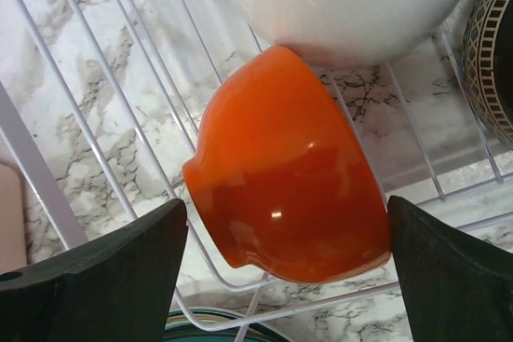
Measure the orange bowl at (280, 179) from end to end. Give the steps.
Physical size ~ 9.0 cm
Edges: (229, 79), (329, 280)
Size in the image = sqrt((329 - 229)**2 + (280 - 79)**2) = 225 px
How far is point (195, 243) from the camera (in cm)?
28.4
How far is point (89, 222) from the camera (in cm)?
30.8
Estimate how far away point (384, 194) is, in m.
0.23
